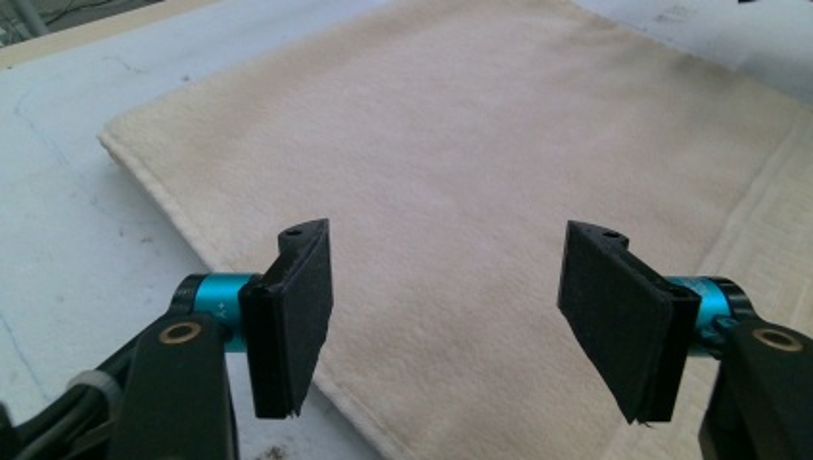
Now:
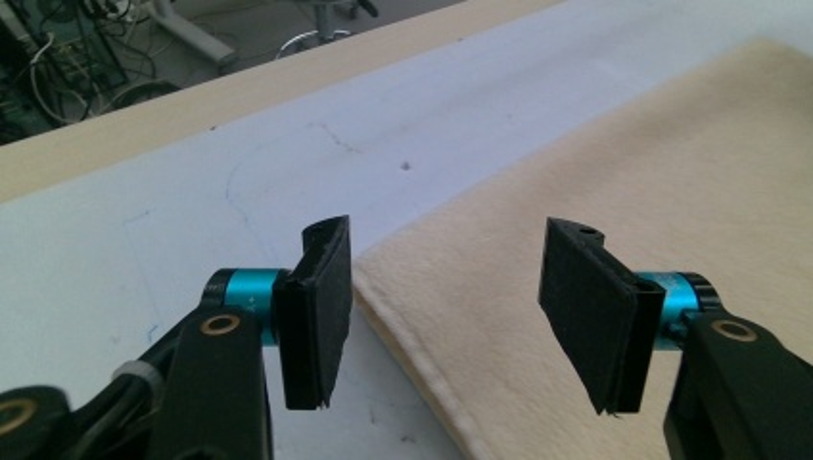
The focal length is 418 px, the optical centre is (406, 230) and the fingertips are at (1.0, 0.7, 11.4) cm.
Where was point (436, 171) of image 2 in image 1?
[210, 78]
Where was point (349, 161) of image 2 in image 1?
[137, 80]
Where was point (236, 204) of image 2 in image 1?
[24, 115]
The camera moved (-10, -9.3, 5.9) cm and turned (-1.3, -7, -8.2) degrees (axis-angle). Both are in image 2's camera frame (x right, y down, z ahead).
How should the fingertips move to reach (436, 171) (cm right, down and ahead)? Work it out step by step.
Match in image 1: (210, 78)
Lens distortion: small
Without the rotation = (210, 78) rotated by (1.3, 7, 8.2) degrees = (291, 52)
Parallax in x = 291 - 436 = -145 px
Pixels from centre = 291 - 406 = -115 px
Depth = (focal length · move right - pixels from centre · move ahead) / parallax = (418 · (-10) - (-115) · 5.9) / (-145) = (-4180 - (-678.5)) / (-145) = -3501.5 / (-145) = 24.1 cm
Right of the camera = (x - centre x) · depth / focal length = (436 - 406) · 24.1 / 418 = 1.7 cm
Down from the camera = (y - centre y) · depth / focal length = (171 - 230) · 24.1 / 418 = -3.4 cm
From the fingertips = (right, down, depth) - fingertips = (1.7, -3.4, 24.1) - (1.0, 0.7, 11.4) = (0.7, -4.1, 12.7) cm
Between the fingers? no
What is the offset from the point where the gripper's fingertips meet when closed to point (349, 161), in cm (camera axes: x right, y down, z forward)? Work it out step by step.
Match in image 1: (137, 80)
Lens distortion: small
Without the rotation = (137, 80) rotated by (1.3, 7, 8.2) degrees = (225, 48)
Parallax in x = 225 - 349 = -124 px
Pixels from centre = 225 - 406 = -181 px
Depth = (focal length · move right - pixels from centre · move ahead) / parallax = (418 · (-10) - (-181) · 5.9) / (-124) = (-4180 - (-1067.9)) / (-124) = -3112.1 / (-124) = 25.1 cm
Right of the camera = (x - centre x) · depth / focal length = (349 - 406) · 25.1 / 418 = -3.4 cm
Down from the camera = (y - centre y) · depth / focal length = (161 - 230) · 25.1 / 418 = -4.1 cm
From the fingertips = (right, down, depth) - fingertips = (-3.4, -4.1, 25.1) - (1.0, 0.7, 11.4) = (-4.4, -4.8, 13.7) cm
Between the fingers? no
